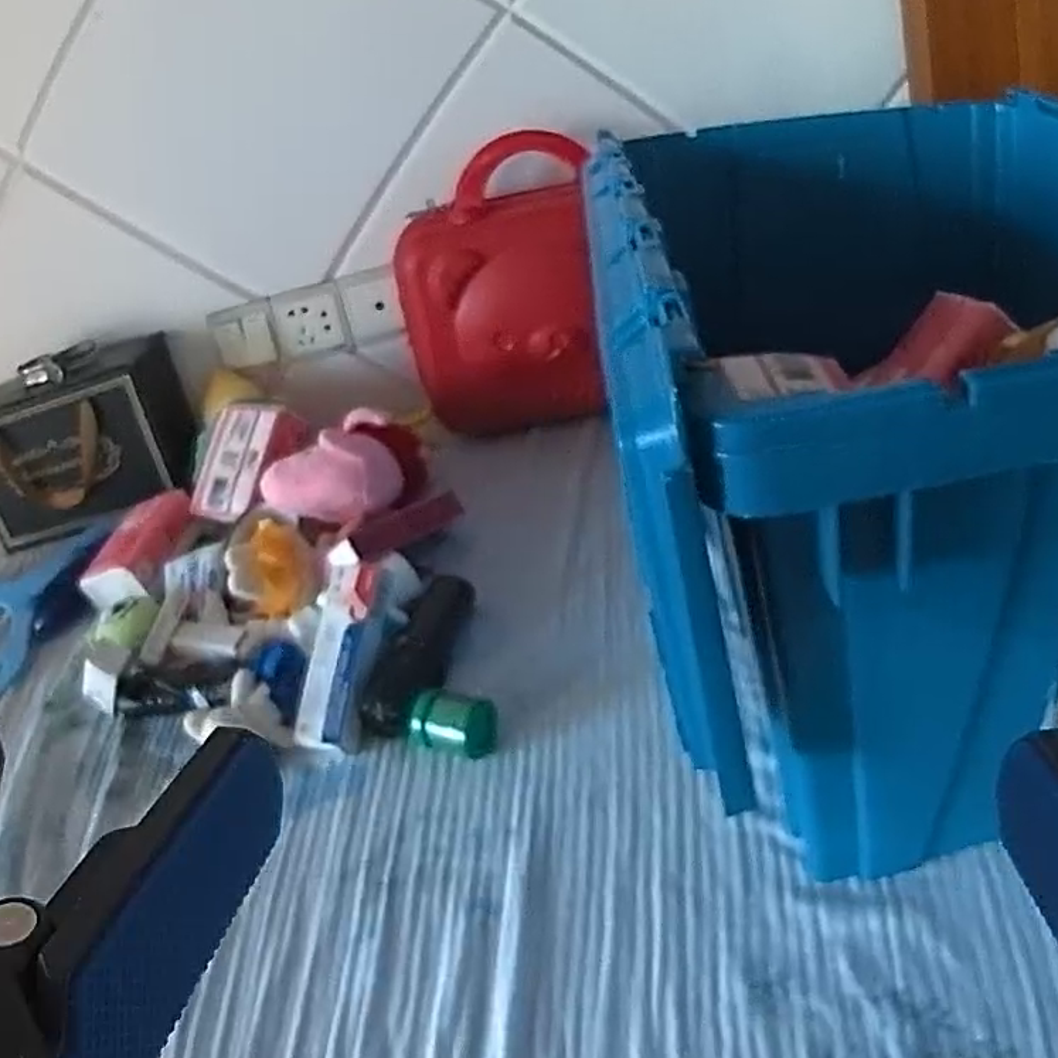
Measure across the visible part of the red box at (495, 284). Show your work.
Actual span ≈ 29.1 cm
Endpoints: (486, 146), (506, 431)
Span in the image = sqrt((506 - 486)^2 + (431 - 146)^2) = 286 px
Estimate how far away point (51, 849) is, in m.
0.480
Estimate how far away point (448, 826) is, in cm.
48.6
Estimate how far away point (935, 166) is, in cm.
74.1
